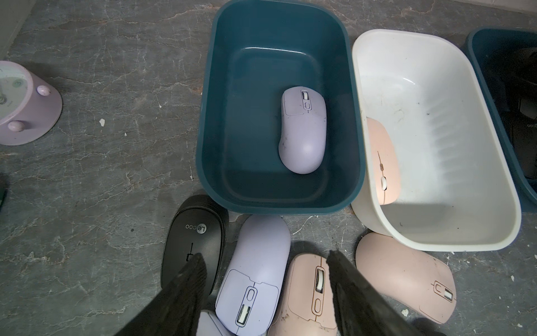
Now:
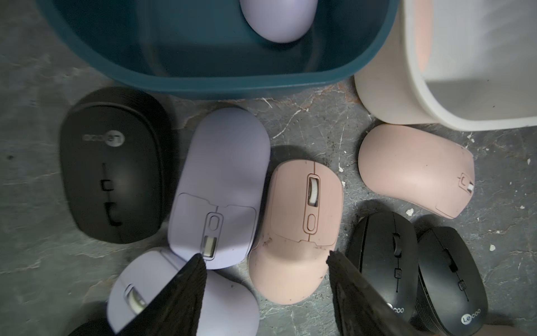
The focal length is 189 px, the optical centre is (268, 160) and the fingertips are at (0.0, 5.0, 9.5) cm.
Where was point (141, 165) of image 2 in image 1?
[211, 247]
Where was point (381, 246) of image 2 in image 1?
out of view
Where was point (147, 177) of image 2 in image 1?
[213, 255]
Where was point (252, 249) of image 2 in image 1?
[272, 323]
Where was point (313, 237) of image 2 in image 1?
[319, 318]
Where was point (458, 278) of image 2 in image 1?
out of view
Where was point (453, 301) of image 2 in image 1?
out of view
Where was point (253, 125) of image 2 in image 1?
[279, 226]
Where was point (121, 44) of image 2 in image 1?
[211, 171]
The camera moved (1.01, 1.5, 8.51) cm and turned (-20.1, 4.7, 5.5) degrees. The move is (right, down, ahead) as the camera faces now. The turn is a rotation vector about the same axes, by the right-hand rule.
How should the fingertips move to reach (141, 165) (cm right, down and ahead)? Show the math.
Same point in image 1: (211, 247)
Lens distortion: small
Without the rotation = (211, 247) rotated by (20.1, -4.7, -5.5) degrees = (205, 182)
Shift in x = 205 - 141 = 64 px
Pixels from centre = 205 - 268 = -63 px
Depth = (focal length * move right - pixels from centre * move ahead) / shift = (189 * 1.01 - (-63) * 8.51) / 64 = (190.89 - (-536.13)) / 64 = 727.02 / 64 = 11.4 cm
Right of the camera = (x - centre x) * depth / focal length = (141 - 268) * 11.4 / 189 = -7.7 cm
Down from the camera = (y - centre y) * depth / focal length = (165 - 160) * 11.4 / 189 = 0.3 cm
From the fingertips = (right, down, depth) - fingertips = (-7.7, 0.3, 11.4) - (0.0, 5.0, 9.5) = (-7.7, -4.7, 1.9) cm
Between the fingers? no
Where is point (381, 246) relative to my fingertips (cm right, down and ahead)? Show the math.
Same point in image 1: out of view, so can't triangulate
Depth by eye ~ 15.0 cm
Right of the camera ~ 9.0 cm
Down from the camera ~ 6.5 cm
From the fingertips = (right, down, depth) - fingertips = (9.0, 6.5, 15.0) - (0.0, 5.0, 9.5) = (9.0, 1.5, 5.5) cm
Between the fingers? no
